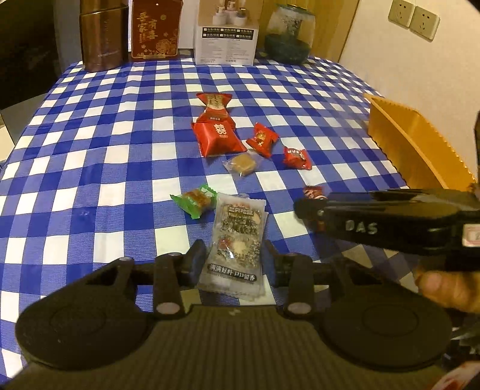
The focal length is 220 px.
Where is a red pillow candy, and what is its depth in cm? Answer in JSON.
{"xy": [217, 138], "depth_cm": 23.3}
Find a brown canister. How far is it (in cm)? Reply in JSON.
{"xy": [104, 19], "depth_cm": 29.2}
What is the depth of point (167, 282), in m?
0.075
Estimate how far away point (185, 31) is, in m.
0.457
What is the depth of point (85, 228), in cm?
16.5
